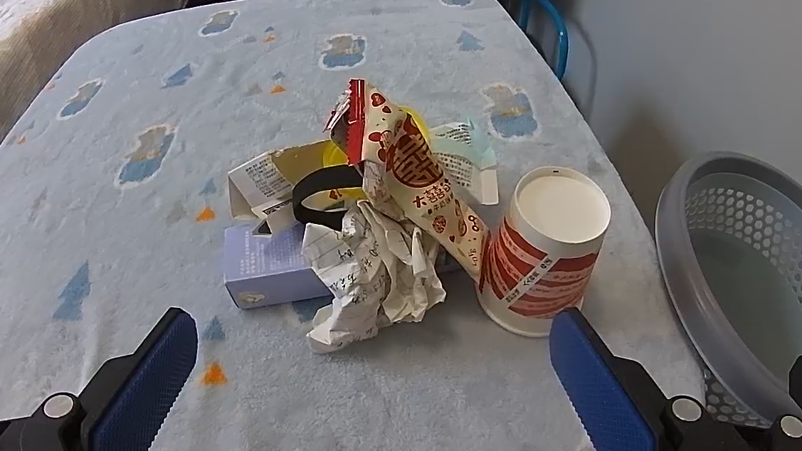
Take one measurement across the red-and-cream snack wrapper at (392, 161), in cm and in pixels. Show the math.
Actual size ≈ 11.4 cm
Edge pixels: (345, 91), (469, 274)
Size in the image = √((469 − 345)² + (274 − 91)²) = 221 px
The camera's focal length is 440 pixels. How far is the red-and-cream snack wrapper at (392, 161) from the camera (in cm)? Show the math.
Distance = focal length × actual size ÷ size in the image = 440 × 11.4 ÷ 221 = 22.7 cm
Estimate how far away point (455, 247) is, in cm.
23.0
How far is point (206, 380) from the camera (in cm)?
22.7
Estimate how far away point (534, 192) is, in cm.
21.5
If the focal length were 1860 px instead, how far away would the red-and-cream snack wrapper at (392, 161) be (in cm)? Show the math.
Distance = focal length × actual size ÷ size in the image = 1860 × 11.4 ÷ 221 = 95.9 cm
